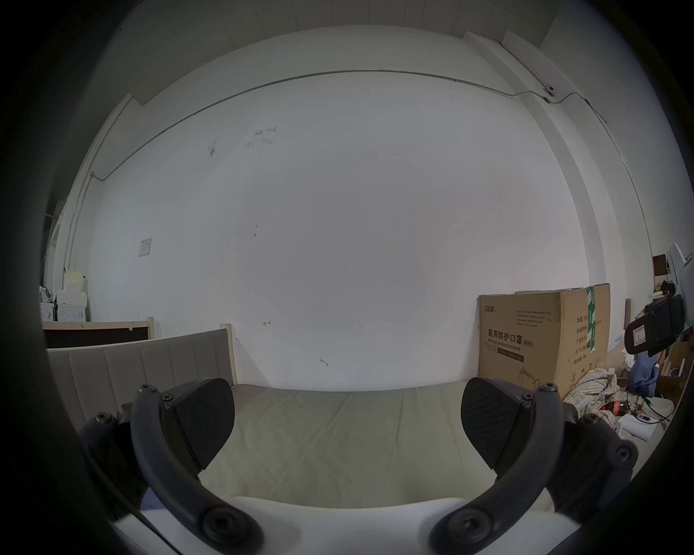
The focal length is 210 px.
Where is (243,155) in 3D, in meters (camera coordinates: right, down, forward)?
(-0.814, -0.967, 1.289)

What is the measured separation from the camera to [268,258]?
3.861ft

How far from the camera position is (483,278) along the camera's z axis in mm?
1077

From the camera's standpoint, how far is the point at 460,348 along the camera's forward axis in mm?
1047

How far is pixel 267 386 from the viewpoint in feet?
3.570

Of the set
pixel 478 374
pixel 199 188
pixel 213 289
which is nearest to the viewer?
pixel 478 374

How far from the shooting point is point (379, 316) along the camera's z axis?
43.29 inches

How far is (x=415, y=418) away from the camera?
0.693m

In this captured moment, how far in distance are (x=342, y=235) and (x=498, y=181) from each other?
1.230 m

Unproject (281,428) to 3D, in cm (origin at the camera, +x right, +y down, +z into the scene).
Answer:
(-26.0, 59.6, 64.3)

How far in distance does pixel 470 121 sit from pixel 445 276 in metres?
1.400

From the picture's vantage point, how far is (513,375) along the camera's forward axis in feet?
2.218

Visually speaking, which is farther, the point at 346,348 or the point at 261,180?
the point at 261,180

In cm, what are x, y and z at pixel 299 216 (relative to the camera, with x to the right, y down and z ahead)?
(-29.5, -37.4, 119.2)

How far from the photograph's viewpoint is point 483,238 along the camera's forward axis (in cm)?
109.8

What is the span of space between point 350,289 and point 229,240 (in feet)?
2.851

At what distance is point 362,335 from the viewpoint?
1.094 meters

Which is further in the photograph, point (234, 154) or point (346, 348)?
point (234, 154)

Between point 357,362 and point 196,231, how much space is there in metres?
1.455

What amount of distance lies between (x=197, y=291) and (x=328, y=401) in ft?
3.669

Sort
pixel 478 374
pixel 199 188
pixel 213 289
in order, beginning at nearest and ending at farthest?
pixel 478 374
pixel 213 289
pixel 199 188

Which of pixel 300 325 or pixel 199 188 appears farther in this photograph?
pixel 199 188

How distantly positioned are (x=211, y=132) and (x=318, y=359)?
223.7 cm
